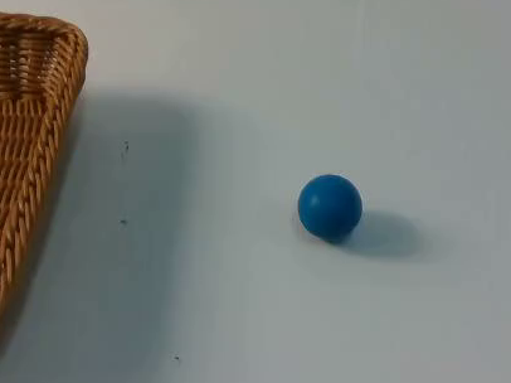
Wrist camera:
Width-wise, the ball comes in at 4.3 cm.
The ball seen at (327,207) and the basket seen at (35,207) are 17.7 cm apart.
